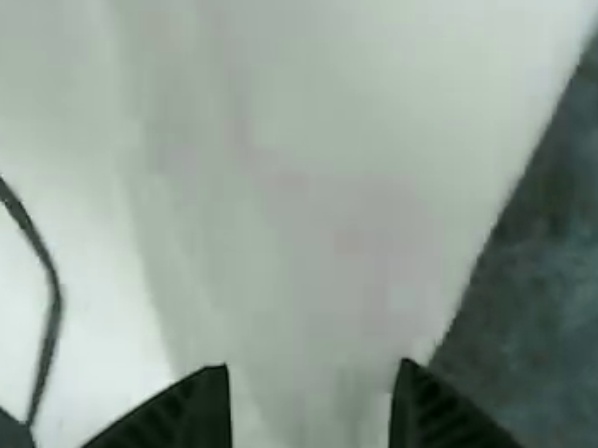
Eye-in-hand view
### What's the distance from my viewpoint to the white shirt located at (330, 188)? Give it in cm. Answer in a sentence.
Relative to the camera, the white shirt located at (330, 188) sits at a depth of 16 cm.

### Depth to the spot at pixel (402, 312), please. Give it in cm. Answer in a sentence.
The spot at pixel (402, 312) is at a depth of 16 cm.

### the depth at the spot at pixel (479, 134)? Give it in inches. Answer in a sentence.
The spot at pixel (479, 134) lies at roughly 6 in from the camera.

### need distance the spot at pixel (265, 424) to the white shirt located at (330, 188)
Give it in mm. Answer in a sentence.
A straight line from the spot at pixel (265, 424) to the white shirt located at (330, 188) would be 56 mm long.

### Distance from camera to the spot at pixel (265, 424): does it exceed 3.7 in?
yes

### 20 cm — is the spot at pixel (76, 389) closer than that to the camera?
yes

